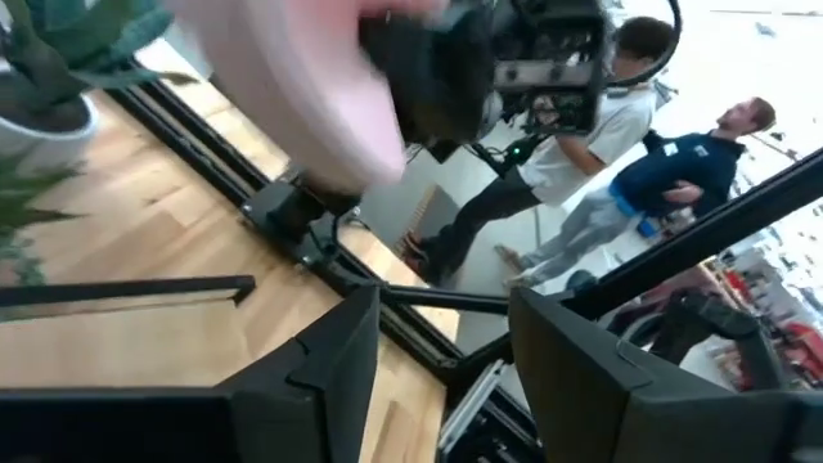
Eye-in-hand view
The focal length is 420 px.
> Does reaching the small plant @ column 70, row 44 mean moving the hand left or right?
Left.
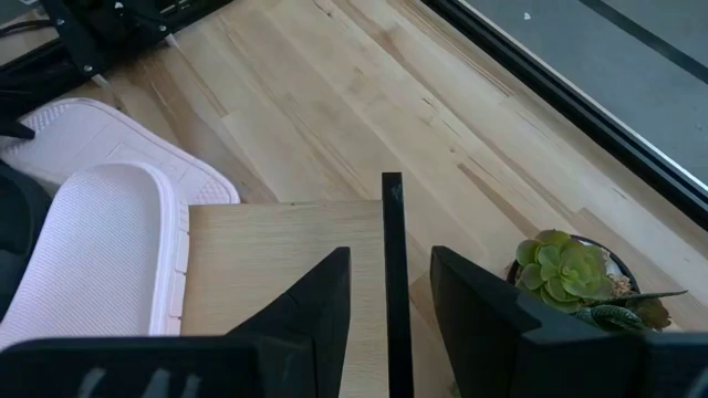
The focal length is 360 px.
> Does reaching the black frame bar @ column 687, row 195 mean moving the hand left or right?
Right.
